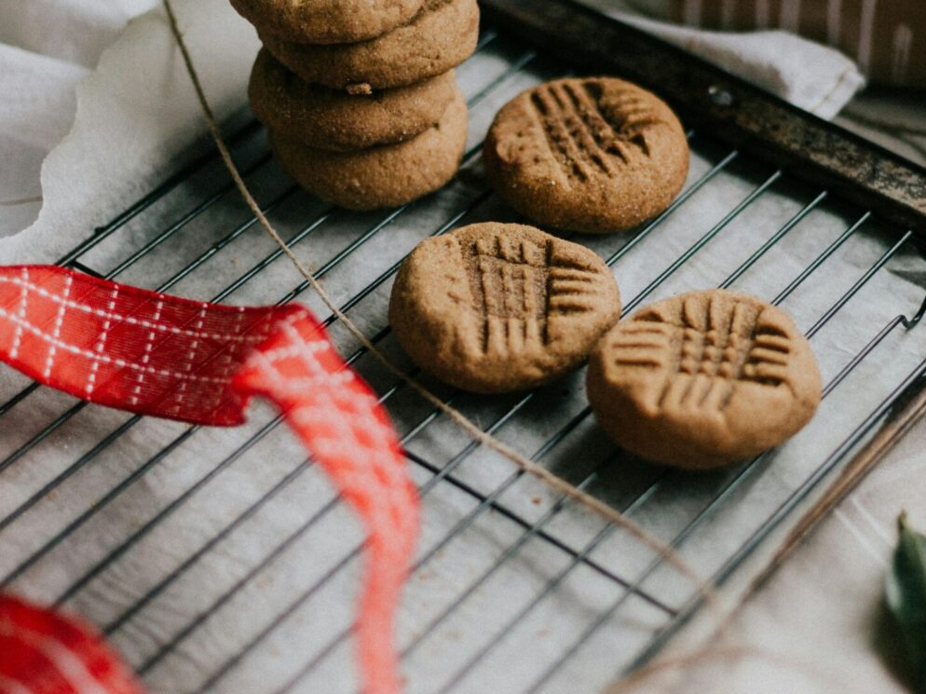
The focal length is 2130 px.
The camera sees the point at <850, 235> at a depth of 616 mm.
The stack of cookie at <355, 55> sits 590 mm from the camera.
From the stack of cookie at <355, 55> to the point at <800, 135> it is 140 mm.
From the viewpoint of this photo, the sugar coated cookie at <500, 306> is 582 mm away.
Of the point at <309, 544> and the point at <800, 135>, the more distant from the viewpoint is the point at <800, 135>.
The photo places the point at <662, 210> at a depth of 624 mm.
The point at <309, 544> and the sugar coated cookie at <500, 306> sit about 84 mm from each other.
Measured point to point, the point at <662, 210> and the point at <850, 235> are 55 mm apart.
